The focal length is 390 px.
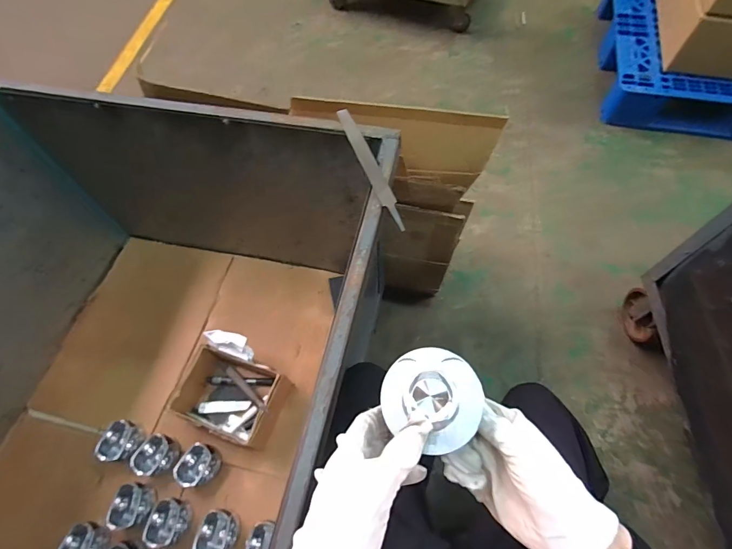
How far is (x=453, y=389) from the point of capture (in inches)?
11.43

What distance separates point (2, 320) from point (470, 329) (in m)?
1.115

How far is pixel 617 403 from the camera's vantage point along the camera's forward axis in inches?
40.67

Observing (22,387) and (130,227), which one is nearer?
(22,387)

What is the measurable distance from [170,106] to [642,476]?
1302 millimetres

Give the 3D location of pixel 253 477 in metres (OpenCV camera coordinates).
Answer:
(-0.229, 0.413, 0.794)

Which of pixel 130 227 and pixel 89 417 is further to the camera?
pixel 130 227

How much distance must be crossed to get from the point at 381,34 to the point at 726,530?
1.959 metres

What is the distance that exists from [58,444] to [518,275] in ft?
4.064

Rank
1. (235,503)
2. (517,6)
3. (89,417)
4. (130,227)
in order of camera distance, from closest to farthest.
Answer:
(235,503), (89,417), (130,227), (517,6)

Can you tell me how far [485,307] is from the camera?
48.25 inches

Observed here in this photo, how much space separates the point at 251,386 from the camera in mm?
840

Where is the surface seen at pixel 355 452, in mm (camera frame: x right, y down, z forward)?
(-7, 130, 286)

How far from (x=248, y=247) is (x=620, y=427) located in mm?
1063

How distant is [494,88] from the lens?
4.979 ft

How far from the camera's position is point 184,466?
784 millimetres

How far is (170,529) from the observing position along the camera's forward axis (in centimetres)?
72.1

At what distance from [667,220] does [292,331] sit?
136.6 cm

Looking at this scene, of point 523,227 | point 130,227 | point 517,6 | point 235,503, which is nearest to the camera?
point 235,503

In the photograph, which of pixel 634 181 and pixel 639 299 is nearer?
pixel 639 299

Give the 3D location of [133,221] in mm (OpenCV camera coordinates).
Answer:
(-609, -139, 1024)

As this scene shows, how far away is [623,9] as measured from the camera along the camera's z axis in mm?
1499

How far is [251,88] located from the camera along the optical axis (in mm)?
1644
